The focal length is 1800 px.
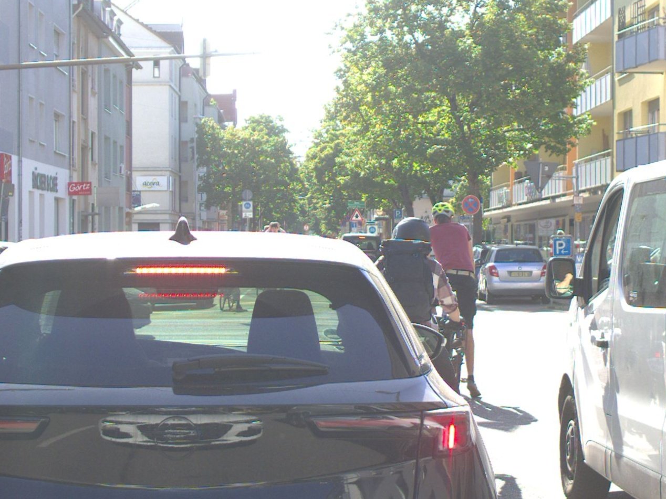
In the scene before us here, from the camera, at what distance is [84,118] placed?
62666 millimetres

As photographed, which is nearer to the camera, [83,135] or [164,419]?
[164,419]

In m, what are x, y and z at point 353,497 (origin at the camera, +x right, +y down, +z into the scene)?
(0.05, 0.63, 4.62)

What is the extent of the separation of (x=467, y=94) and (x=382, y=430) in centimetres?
5328

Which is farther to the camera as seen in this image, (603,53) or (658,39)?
(603,53)

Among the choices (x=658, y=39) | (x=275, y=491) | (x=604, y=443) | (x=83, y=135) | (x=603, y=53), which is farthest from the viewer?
(x=83, y=135)

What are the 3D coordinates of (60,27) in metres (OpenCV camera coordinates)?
(-8.68, -7.03, 57.25)

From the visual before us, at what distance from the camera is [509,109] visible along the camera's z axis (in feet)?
175

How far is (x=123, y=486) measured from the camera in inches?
179

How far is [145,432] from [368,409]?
0.57 m

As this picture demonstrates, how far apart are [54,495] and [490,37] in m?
52.6

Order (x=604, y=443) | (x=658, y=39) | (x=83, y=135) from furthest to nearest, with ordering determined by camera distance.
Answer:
(x=83, y=135) → (x=658, y=39) → (x=604, y=443)

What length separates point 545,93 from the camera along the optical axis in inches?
2213

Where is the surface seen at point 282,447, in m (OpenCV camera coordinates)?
(-0.12, 0.48, 4.41)

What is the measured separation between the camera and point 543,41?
173 ft

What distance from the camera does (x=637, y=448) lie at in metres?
8.78

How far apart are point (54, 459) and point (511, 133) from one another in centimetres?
5348

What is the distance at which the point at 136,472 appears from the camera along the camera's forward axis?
4.48 m

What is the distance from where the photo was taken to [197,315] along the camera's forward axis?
16.4 feet

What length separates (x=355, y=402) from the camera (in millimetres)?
4614

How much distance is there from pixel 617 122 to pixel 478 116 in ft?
46.7

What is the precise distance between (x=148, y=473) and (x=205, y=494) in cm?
17

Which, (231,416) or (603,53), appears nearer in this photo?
(231,416)
